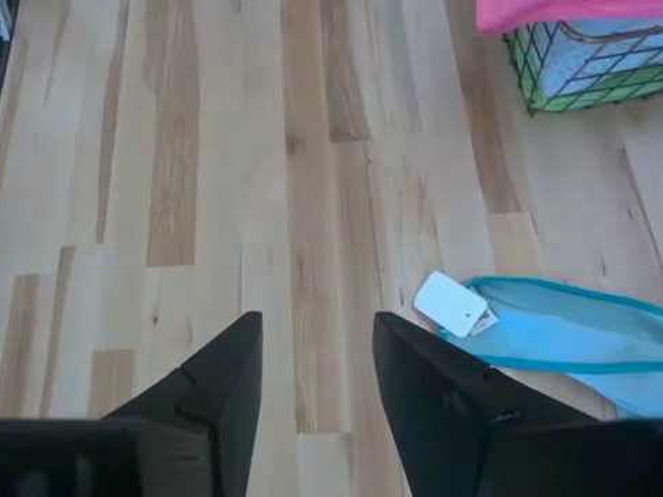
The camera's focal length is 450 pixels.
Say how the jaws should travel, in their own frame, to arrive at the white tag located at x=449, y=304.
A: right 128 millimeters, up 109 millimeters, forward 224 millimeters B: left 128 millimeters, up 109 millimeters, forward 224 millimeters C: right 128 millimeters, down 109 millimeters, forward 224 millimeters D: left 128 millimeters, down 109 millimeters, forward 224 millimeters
C
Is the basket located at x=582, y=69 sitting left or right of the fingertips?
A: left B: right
B
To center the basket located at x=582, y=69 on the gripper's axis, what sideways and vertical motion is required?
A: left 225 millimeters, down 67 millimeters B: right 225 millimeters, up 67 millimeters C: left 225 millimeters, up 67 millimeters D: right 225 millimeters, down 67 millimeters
B
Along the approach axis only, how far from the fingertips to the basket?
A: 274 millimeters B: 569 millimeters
A
